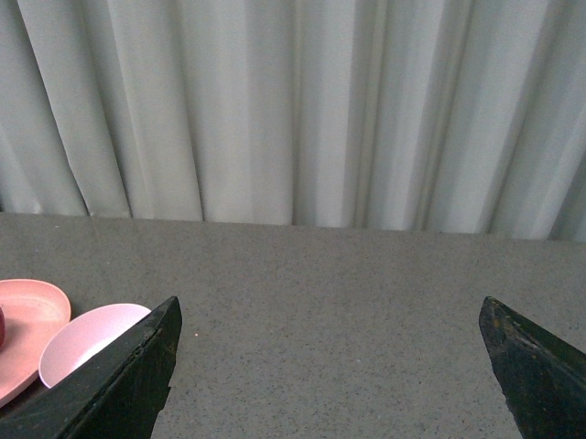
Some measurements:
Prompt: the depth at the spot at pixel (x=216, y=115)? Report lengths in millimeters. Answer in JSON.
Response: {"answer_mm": 612}

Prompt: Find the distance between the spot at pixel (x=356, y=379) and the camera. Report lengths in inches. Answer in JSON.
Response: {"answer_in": 16}

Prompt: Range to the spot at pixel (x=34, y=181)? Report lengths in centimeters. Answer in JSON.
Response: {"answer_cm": 68}

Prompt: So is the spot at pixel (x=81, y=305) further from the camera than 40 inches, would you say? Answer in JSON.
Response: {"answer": false}

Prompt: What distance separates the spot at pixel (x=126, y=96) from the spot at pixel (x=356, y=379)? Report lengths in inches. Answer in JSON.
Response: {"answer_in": 21}

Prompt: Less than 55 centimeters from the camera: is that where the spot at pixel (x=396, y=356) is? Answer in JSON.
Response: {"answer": true}

